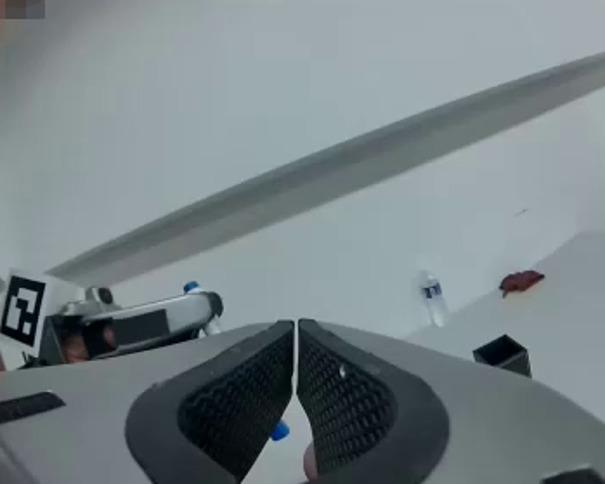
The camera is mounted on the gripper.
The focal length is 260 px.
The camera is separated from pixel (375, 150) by eighty-seven centimetres.
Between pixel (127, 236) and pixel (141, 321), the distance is eighty-one centimetres.
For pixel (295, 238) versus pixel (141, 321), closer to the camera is pixel (141, 321).
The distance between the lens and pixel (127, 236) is eighty-one centimetres.
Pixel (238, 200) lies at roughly eighty-nine centimetres from the camera.
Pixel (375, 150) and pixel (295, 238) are forty-two centimetres apart.
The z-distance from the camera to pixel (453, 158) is eighty-seven centimetres.
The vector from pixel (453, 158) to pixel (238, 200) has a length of eighty centimetres.
